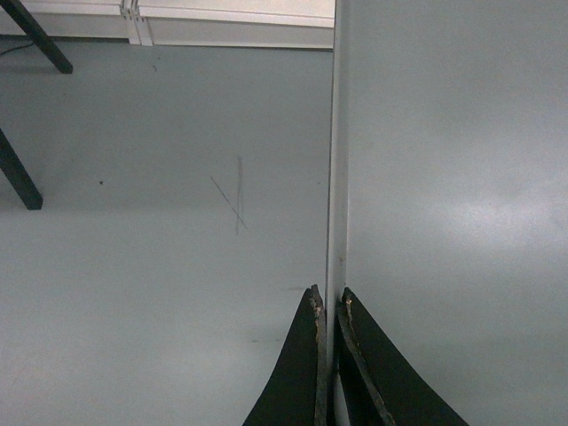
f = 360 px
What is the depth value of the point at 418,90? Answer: approx. 12.7 cm
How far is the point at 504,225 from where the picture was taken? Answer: approx. 11.7 cm
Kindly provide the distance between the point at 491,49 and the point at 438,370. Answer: approx. 11.8 cm
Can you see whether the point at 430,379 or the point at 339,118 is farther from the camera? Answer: the point at 339,118
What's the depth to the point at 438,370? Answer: approx. 10.2 cm
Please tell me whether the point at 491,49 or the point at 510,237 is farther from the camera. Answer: the point at 491,49
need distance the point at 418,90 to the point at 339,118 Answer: approx. 3.1 cm
